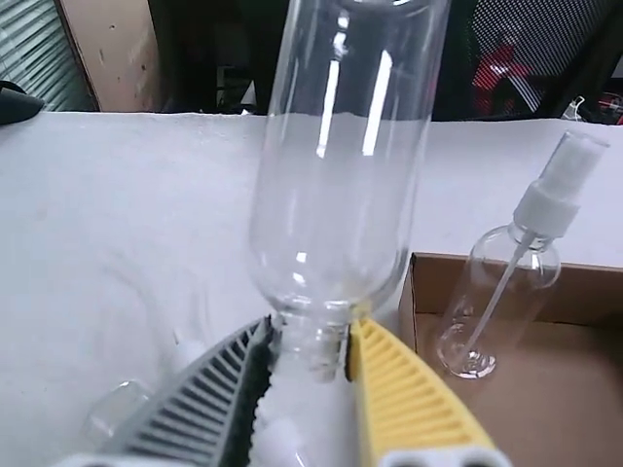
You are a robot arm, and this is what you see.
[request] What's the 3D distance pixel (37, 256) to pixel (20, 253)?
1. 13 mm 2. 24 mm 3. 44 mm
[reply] 1
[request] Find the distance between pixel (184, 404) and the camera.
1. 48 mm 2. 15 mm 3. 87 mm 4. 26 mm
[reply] 3
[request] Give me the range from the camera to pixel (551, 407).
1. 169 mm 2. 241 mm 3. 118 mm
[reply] 2
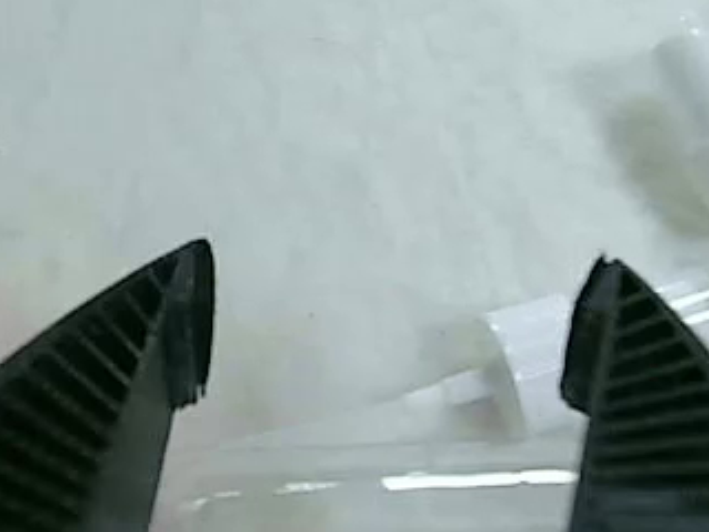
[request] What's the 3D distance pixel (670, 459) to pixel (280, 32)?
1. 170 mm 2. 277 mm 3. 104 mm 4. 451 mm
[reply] 1
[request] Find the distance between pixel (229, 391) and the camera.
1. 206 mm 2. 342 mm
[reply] 1
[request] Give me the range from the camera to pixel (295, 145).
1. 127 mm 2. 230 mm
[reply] 2
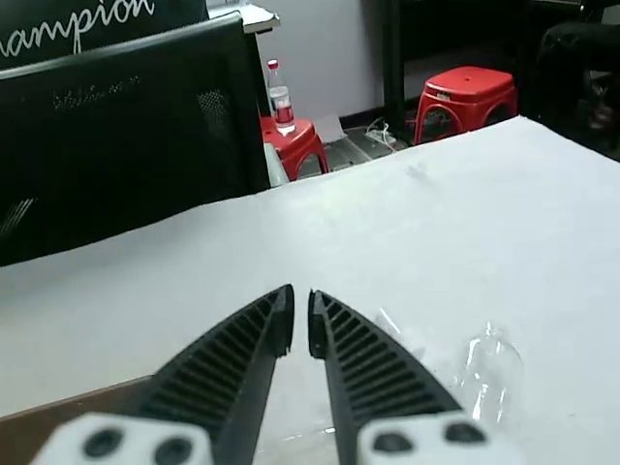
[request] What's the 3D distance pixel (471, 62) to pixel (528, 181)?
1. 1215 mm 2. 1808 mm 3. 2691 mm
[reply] 2
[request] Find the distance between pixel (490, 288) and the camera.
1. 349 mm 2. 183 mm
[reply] 1
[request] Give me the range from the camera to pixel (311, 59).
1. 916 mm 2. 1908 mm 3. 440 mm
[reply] 2
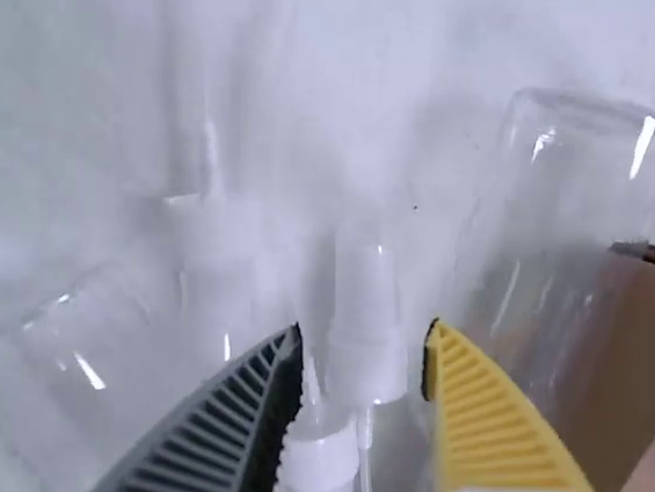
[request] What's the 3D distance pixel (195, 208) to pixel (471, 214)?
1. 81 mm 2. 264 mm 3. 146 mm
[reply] 1
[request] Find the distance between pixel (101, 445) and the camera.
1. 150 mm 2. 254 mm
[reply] 1
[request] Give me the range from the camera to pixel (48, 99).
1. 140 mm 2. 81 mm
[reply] 1
